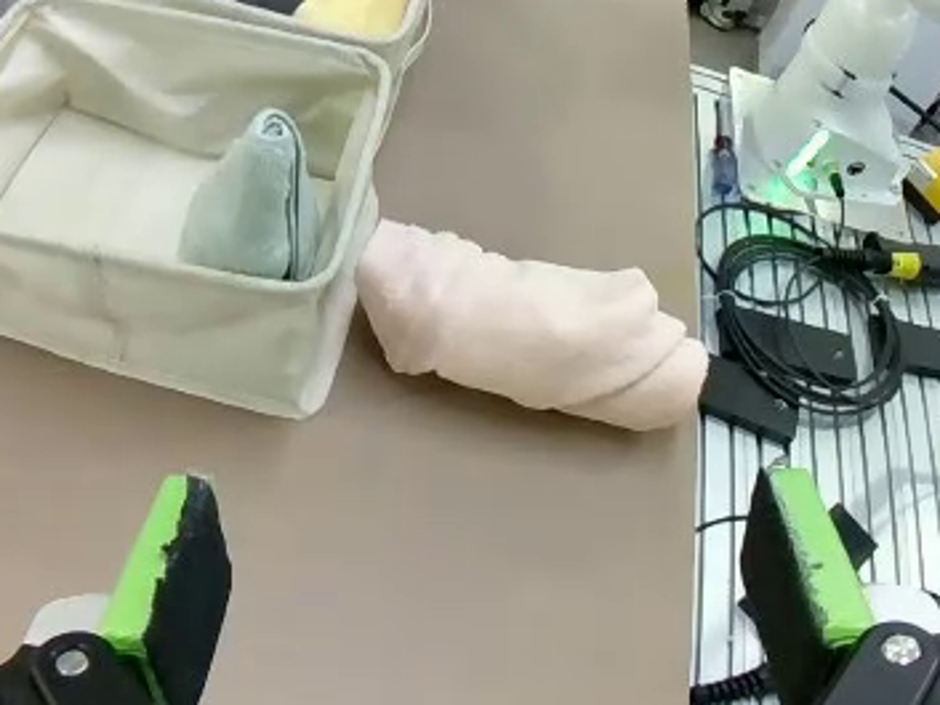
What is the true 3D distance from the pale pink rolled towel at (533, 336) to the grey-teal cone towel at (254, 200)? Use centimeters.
~20.1 cm

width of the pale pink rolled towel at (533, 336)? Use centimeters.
About 9.6 cm across.

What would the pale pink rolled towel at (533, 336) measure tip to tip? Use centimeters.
Probably 23.5 cm.

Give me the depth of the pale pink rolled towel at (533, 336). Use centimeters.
Its depth is about 59.9 cm.

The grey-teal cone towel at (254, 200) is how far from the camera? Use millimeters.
501 mm from the camera.

